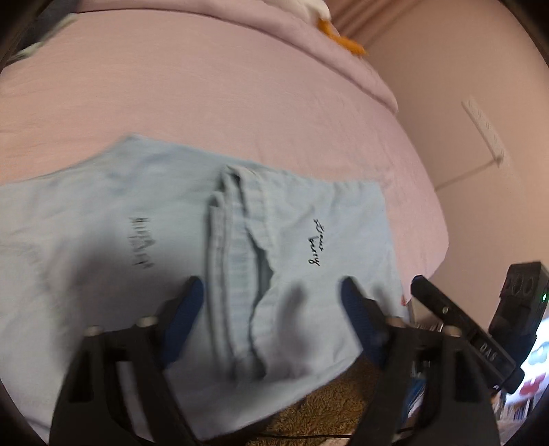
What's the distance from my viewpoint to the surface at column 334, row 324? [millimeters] 159 millimeters
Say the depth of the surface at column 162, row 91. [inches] 6.3 inches
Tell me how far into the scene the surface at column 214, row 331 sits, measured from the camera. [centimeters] 11.3 centimeters
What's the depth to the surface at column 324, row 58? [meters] 0.478 meters
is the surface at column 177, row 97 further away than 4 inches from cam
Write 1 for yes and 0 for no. 1
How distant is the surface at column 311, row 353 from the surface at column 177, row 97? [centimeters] 25.9 centimeters
